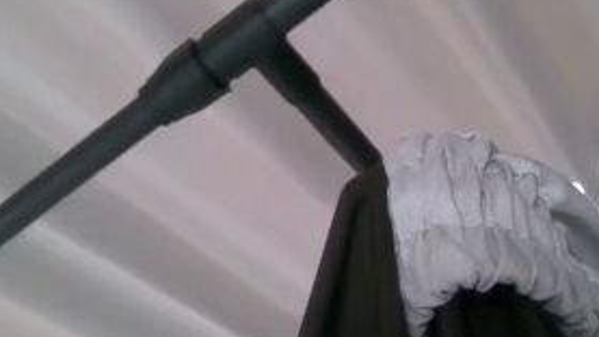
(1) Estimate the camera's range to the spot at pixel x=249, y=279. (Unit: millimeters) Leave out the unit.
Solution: 1474
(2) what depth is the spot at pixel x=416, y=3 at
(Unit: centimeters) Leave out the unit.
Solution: 116.4
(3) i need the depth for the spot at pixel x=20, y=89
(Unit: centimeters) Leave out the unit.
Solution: 110.6
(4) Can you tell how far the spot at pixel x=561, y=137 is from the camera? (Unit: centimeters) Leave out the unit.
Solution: 138.5
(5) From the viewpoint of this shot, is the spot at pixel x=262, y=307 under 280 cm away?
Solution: yes
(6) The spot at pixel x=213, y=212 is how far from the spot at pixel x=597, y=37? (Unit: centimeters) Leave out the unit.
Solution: 79.1
